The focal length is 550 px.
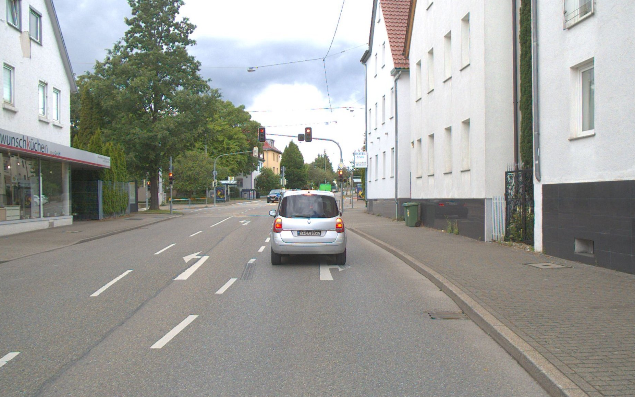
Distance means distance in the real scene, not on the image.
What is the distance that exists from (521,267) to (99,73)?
137 ft

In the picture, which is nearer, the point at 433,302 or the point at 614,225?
the point at 433,302

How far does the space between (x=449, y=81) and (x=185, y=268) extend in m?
11.5

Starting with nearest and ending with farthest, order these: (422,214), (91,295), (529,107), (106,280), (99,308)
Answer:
(99,308), (91,295), (106,280), (529,107), (422,214)

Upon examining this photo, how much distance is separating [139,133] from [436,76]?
25636 mm

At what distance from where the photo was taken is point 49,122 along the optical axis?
2414 cm

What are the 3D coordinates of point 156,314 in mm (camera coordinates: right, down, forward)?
(-2044, 1409, 7077)

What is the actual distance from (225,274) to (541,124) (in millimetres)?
7643

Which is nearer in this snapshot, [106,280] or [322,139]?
[106,280]

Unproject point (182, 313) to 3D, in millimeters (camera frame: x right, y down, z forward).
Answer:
(-1740, 1424, 7197)

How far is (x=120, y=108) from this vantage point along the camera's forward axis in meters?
41.4

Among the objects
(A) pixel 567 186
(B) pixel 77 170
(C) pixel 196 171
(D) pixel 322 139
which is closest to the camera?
(A) pixel 567 186

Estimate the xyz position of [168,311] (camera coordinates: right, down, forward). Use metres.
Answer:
(-1.96, 1.41, 7.29)

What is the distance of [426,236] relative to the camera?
17749mm

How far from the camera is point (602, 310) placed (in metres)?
6.72

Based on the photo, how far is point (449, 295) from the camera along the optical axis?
8.55m

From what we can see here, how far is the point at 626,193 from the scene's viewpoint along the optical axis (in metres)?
9.36

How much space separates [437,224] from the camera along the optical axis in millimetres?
20367

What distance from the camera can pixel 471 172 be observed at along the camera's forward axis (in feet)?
54.7

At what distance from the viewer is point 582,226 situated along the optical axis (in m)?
10.7

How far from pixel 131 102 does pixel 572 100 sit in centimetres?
3802

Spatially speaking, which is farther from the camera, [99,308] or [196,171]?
[196,171]

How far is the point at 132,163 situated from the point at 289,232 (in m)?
32.8
